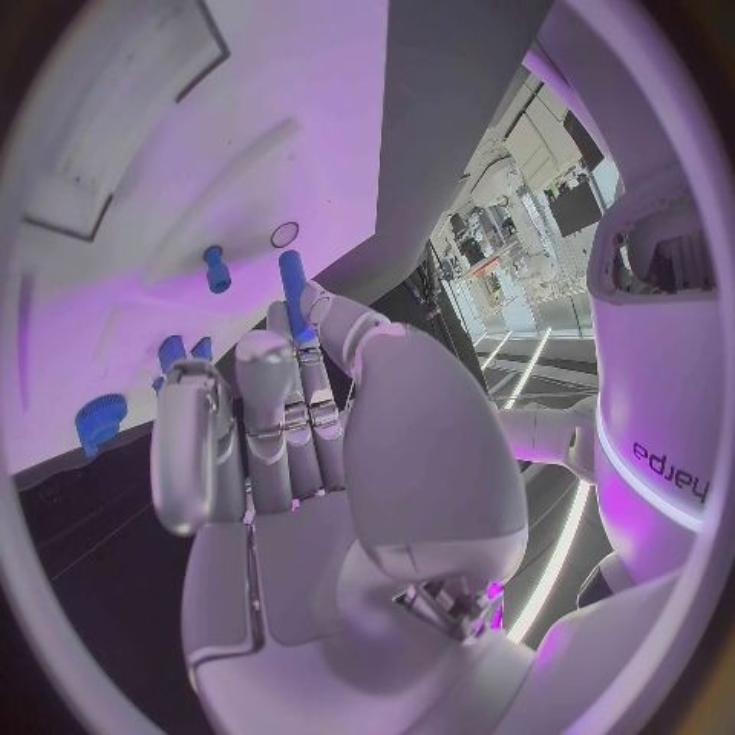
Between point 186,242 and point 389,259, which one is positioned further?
point 389,259

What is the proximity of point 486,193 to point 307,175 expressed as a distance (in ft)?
8.51

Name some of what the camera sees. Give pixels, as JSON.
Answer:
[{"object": "blue peg", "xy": [293, 296]}]

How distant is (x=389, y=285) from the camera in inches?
22.52

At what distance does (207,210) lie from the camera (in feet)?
0.25

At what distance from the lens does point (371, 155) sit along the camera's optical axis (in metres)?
0.12

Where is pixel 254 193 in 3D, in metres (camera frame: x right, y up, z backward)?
(-0.057, 0.074, -0.089)

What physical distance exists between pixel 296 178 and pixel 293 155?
0.049ft

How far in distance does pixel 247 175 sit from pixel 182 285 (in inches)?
2.82

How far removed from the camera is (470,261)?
2851 millimetres

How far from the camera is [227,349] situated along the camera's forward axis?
222mm

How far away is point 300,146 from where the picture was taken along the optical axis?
0.272 feet

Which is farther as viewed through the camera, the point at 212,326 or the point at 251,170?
the point at 212,326

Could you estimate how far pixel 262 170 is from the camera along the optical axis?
8.1cm

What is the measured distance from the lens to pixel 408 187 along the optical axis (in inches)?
7.23

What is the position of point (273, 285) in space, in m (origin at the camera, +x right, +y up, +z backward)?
(-0.083, 0.062, -0.183)

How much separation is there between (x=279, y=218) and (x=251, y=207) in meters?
0.03
